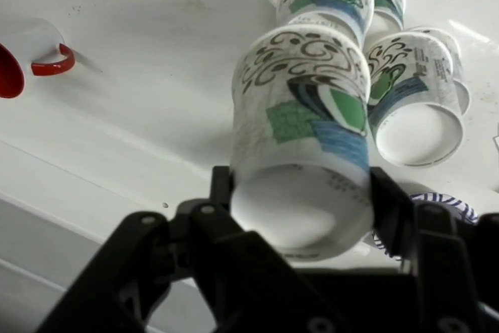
Prompt: i wonder if the paper cup is wider than 0.1 m
1) No
2) Yes
Response: 1

Prompt: i need the depth for the paper cup
1) 0.147 m
2) 0.304 m
Response: 1

